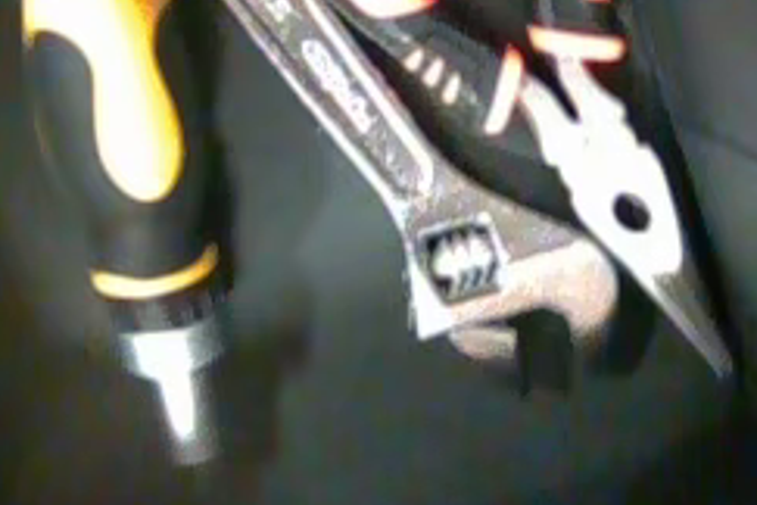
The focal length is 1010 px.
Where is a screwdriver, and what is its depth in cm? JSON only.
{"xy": [107, 57], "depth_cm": 18.0}
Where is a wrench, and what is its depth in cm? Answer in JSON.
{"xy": [496, 263], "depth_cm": 21.2}
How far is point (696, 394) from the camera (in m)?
0.232
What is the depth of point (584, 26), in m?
0.196
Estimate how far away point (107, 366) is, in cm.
22.5
